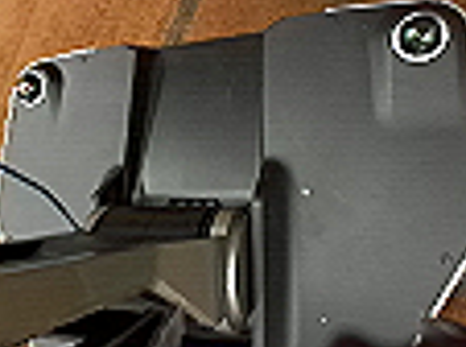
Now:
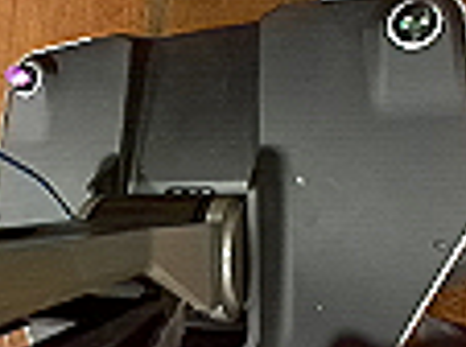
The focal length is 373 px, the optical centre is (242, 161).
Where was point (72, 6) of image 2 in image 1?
out of view
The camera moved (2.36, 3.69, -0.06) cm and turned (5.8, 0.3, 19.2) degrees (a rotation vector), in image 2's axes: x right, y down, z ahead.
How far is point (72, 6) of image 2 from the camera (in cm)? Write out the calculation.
Same point in image 1: out of view, so can't triangulate
Estimated depth ≈ 90.0 cm
